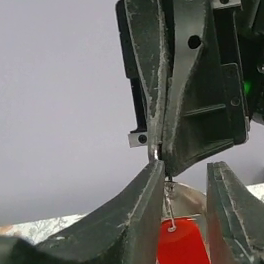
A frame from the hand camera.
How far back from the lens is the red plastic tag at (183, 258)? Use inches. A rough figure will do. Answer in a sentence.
From the viewpoint of this photo, the red plastic tag at (183, 258) is 6 in away.

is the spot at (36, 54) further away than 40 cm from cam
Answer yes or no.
yes

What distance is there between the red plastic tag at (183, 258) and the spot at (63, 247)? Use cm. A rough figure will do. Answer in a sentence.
From the red plastic tag at (183, 258) to the spot at (63, 247) it is 10 cm.

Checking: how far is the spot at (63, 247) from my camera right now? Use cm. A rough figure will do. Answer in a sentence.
Looking through the camera, the spot at (63, 247) is about 7 cm away.

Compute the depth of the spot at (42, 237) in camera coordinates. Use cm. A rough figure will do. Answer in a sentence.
Measured from the camera, the spot at (42, 237) is 88 cm away.

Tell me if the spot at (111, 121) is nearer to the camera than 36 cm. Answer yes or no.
no

